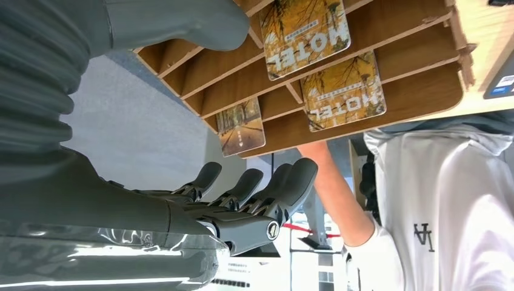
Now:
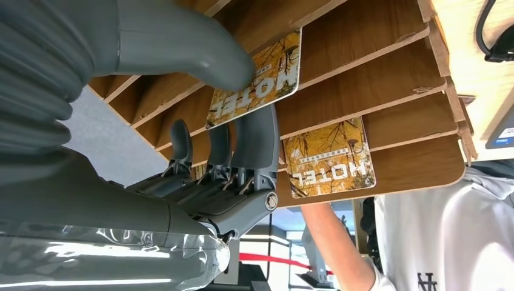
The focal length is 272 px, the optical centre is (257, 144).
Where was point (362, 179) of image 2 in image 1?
[373, 108]
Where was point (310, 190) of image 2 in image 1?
[327, 123]
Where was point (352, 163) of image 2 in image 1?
[365, 95]
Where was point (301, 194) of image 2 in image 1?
[318, 128]
